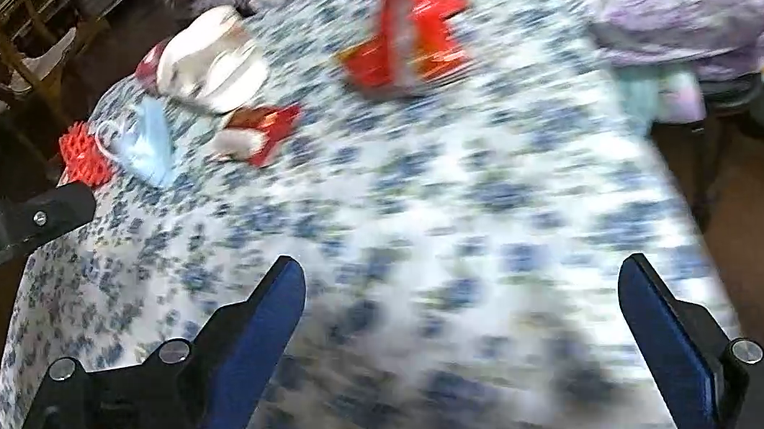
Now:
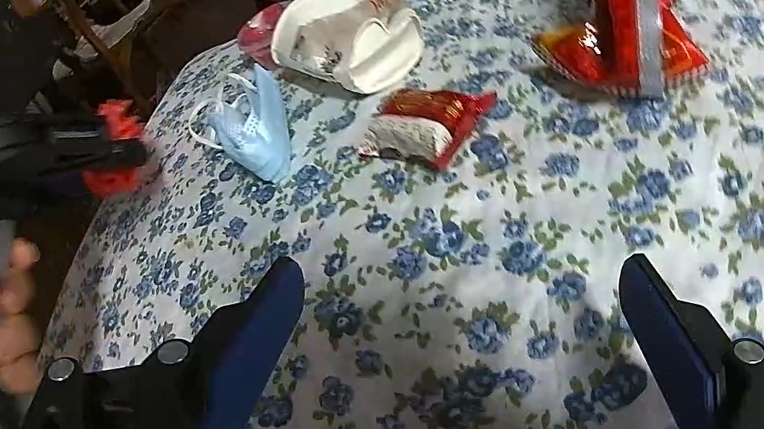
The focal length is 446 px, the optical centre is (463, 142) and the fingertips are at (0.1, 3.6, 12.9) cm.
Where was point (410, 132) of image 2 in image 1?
[240, 140]
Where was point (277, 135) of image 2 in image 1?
[160, 151]
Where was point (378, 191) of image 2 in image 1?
[226, 187]
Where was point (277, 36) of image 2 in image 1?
[160, 71]
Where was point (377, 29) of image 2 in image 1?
[228, 59]
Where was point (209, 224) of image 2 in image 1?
[118, 226]
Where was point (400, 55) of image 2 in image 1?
[248, 78]
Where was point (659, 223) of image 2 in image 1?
[411, 195]
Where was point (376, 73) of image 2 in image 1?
[230, 94]
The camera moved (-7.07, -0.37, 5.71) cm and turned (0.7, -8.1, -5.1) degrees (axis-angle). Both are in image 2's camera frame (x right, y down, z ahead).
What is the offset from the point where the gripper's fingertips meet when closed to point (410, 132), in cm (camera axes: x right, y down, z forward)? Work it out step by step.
Match in image 1: (240, 140)
Lens distortion: too large to triangulate
Depth by eye ≈ 19.1 cm
Right of the camera = (x − centre x) × depth / focal length = (410 − 463) × 19.1 / 446 = -2.3 cm
Down from the camera = (y − centre y) × depth / focal length = (132 − 142) × 19.1 / 446 = -0.4 cm
From the fingertips = (right, down, depth) − fingertips = (-2.3, -0.4, 19.1) − (0.1, 3.6, 12.9) = (-2.4, -4.0, 6.2) cm
Is that point where the fingertips would close? no
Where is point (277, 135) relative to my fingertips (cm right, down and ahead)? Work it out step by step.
Match in image 1: (160, 151)
Lens distortion: too large to triangulate
Depth by eye ≈ 22.3 cm
Right of the camera ≈ -9.9 cm
Down from the camera ≈ -0.4 cm
From the fingertips = (right, down, depth) − fingertips = (-9.9, -0.4, 22.3) − (0.1, 3.6, 12.9) = (-10.0, -4.0, 9.4) cm
Is that point where the fingertips would close? no
